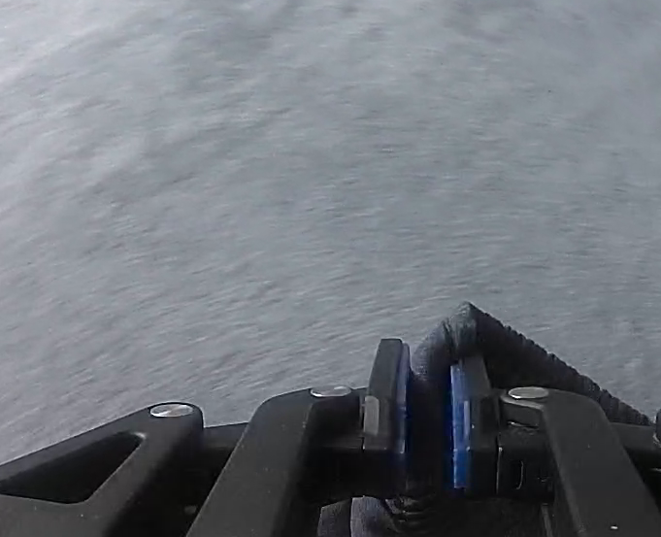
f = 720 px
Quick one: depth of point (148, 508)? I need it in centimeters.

Approx. 8 centimeters

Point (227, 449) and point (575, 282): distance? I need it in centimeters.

Approx. 21 centimeters

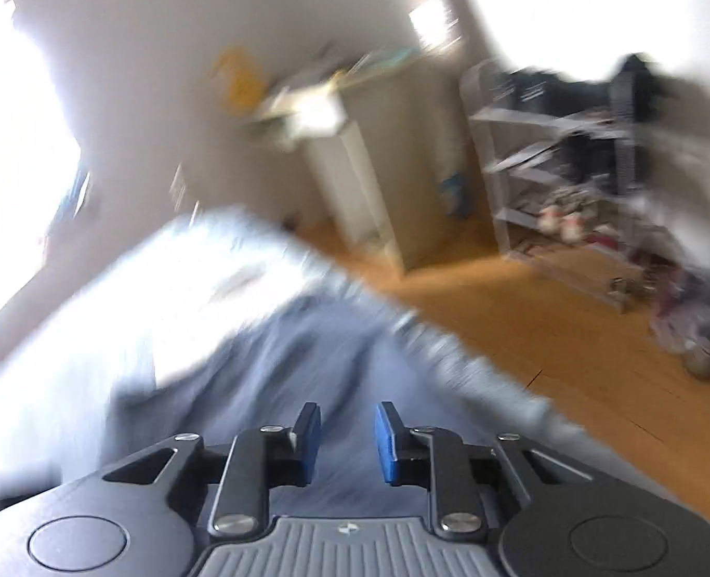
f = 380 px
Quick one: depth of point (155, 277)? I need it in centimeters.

Approx. 66 centimeters

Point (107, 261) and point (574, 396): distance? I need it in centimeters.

Approx. 171 centimeters

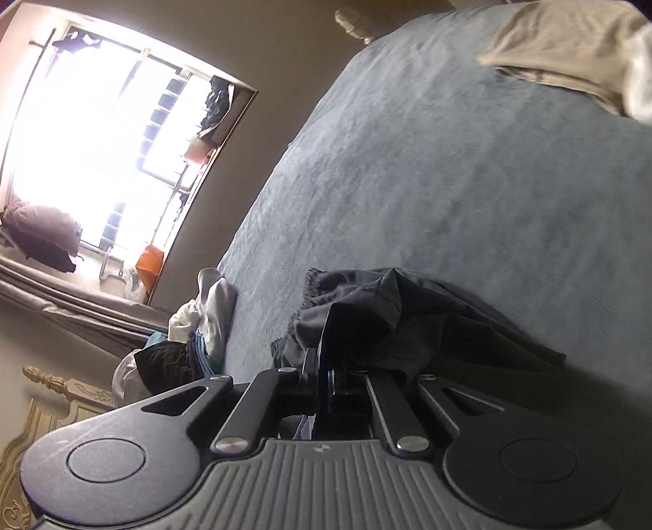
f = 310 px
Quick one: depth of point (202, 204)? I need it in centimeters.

Approx. 147 centimeters

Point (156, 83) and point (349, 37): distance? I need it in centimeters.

Approx. 132 centimeters

